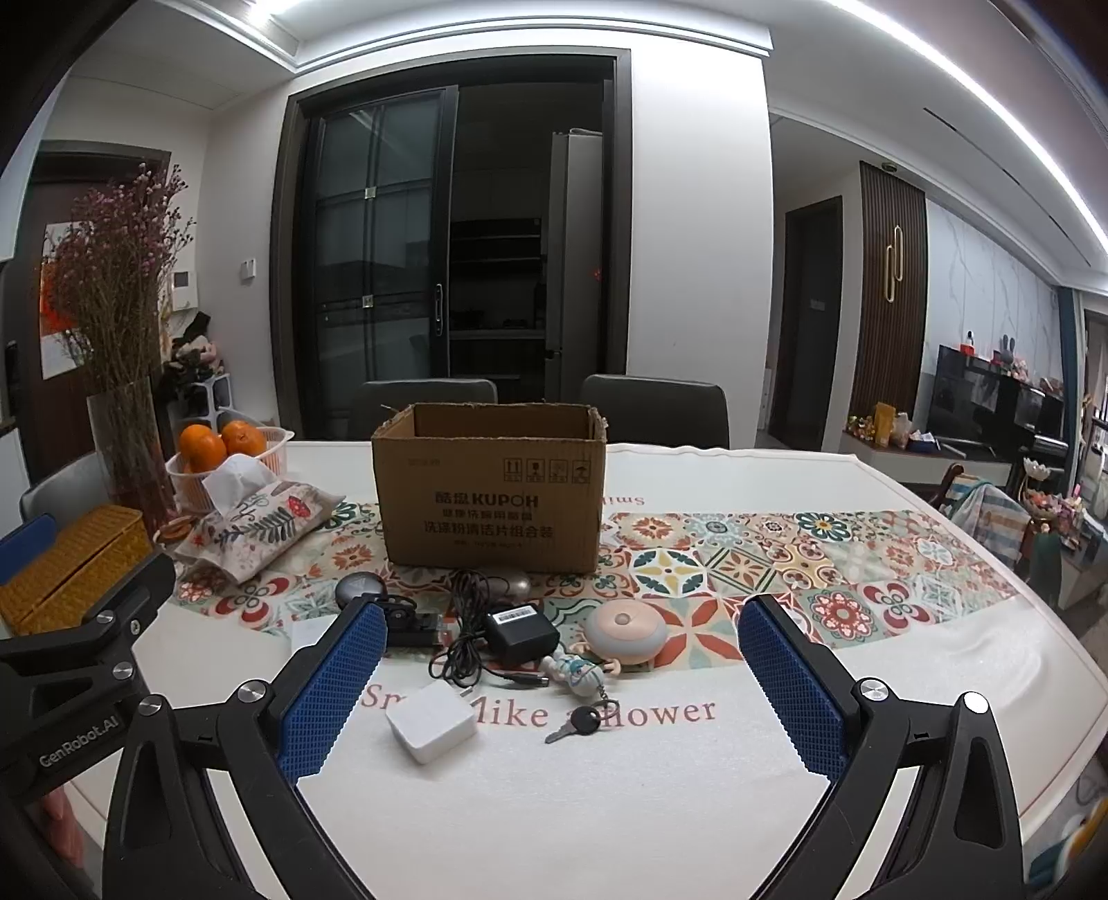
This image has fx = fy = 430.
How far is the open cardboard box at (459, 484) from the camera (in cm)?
42.4
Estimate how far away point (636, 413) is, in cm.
100.5
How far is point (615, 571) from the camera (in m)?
0.454
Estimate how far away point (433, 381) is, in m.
0.925
